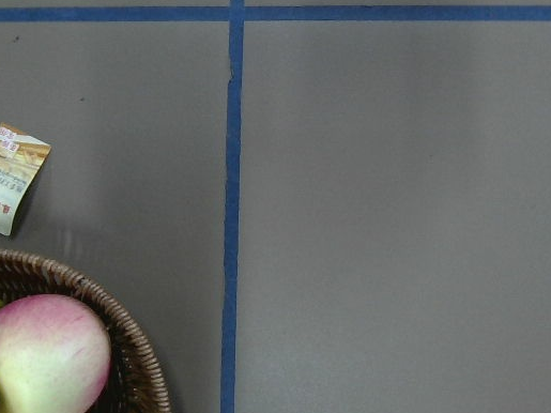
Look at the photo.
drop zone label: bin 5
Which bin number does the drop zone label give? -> The label gives bin 5.
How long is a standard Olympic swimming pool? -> 50 metres
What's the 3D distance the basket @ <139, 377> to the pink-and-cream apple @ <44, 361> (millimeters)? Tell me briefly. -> roughly 72mm
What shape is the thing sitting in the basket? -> Roundish, like a peach or apple
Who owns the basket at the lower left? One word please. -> Unknown
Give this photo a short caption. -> Wicker basket on a taped grey surface
